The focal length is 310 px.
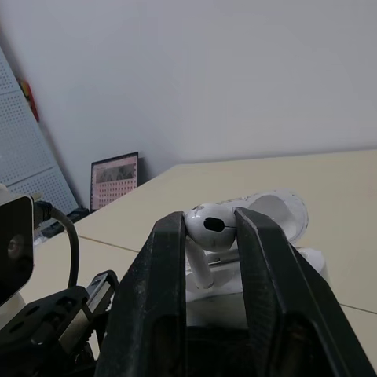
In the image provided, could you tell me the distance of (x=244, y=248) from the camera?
85 mm

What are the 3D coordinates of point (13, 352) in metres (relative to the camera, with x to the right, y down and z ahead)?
(-0.061, 0.057, 0.104)

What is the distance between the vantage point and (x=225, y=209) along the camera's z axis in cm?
9.7

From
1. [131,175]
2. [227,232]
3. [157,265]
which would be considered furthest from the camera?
[131,175]

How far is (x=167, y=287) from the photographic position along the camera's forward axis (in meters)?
0.063

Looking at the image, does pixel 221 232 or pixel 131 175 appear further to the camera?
pixel 131 175

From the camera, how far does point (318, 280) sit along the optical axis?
0.066 meters

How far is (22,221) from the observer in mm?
117

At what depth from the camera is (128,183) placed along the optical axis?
1.054m

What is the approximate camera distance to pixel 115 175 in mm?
1083

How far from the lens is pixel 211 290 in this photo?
0.108 m

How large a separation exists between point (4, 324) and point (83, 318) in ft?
0.096

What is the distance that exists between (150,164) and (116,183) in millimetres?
189

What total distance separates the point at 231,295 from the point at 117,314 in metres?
0.056

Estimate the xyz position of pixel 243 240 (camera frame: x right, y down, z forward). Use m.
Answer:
(0.015, 0.015, 0.087)

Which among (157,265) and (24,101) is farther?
(24,101)

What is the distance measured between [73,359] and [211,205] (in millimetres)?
80
